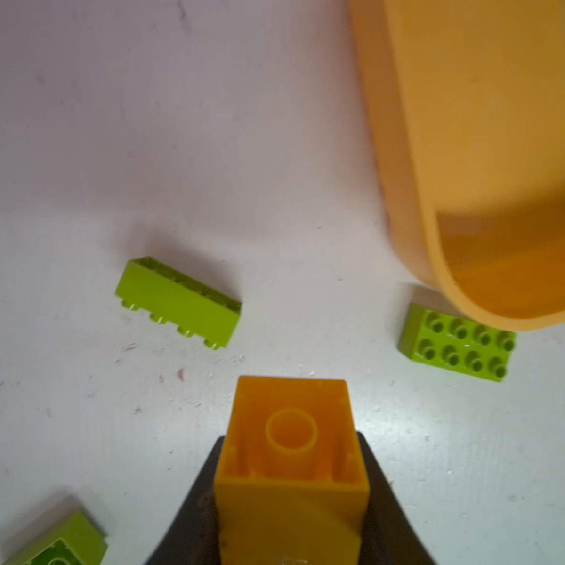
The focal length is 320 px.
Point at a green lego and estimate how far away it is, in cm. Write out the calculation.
Pixel: (155, 289)
Opposite edges: (123, 274), (233, 329)
Apparent size = sqrt((233 - 123)^2 + (329 - 274)^2) = 123 px
True size: about 6.3 cm
Distance = focal length * true size / apparent size = 320 * 6.3 / 123 = 16.4 cm
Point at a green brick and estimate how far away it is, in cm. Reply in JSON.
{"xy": [73, 544], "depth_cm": 18.6}
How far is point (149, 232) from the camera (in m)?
0.191
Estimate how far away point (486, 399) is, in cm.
22.3
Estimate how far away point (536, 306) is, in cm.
15.5
